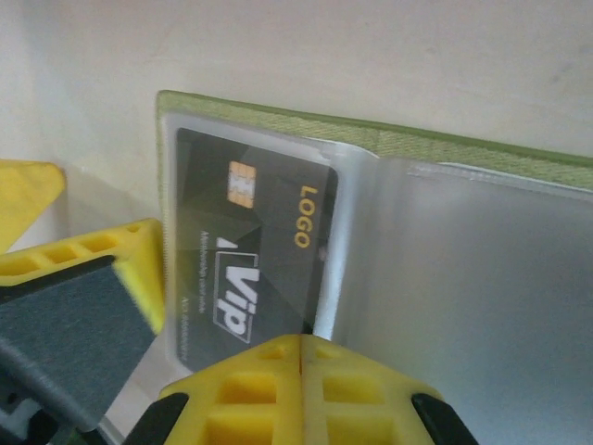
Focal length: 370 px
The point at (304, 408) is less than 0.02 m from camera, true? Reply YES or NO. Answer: NO
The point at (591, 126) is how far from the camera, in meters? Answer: From the lens, the point at (591, 126) is about 0.063 m away.
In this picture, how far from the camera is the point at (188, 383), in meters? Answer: From the lens, the point at (188, 383) is about 0.068 m away.
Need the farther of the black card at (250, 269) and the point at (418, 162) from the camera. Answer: When the black card at (250, 269) and the point at (418, 162) are compared by camera distance, the farther is the black card at (250, 269).
